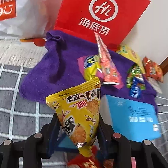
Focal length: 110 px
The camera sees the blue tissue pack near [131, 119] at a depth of 0.15 metres.
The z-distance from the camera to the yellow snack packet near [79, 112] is 0.09 metres.
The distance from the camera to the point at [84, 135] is 0.07 metres.
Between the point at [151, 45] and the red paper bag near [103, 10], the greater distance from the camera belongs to the point at [151, 45].
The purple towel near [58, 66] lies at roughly 0.20 metres from the camera.
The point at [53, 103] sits 0.10 metres from the camera.
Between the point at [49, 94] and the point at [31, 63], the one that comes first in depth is the point at [49, 94].
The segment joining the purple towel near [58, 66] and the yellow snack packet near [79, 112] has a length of 0.13 metres.
